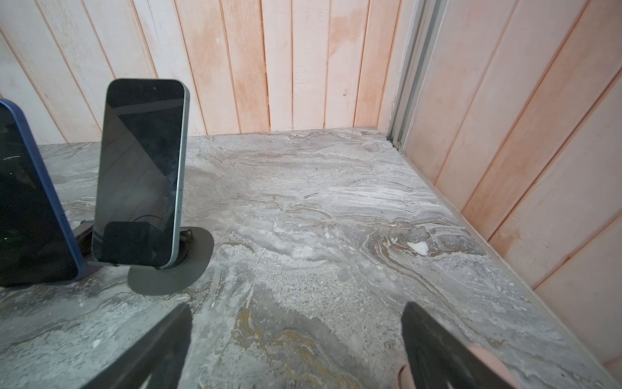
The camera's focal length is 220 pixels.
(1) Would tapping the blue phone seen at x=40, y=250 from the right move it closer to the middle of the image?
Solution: no
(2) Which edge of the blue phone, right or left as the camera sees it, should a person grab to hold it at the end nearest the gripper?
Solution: right
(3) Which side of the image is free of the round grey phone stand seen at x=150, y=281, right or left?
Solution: right
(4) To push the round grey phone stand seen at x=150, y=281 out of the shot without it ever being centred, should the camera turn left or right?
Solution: right
